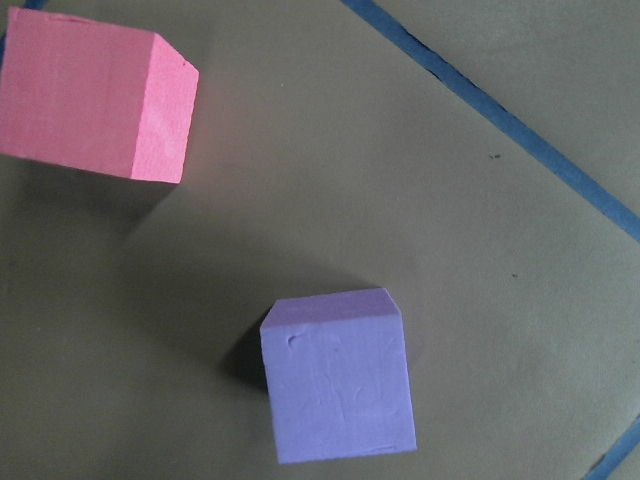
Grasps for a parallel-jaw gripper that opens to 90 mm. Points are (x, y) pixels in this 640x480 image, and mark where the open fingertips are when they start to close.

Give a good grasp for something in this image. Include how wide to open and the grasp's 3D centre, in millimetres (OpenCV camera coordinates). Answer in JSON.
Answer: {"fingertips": [[254, 374], [423, 354]], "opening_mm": 82, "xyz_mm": [8, 61, 224]}

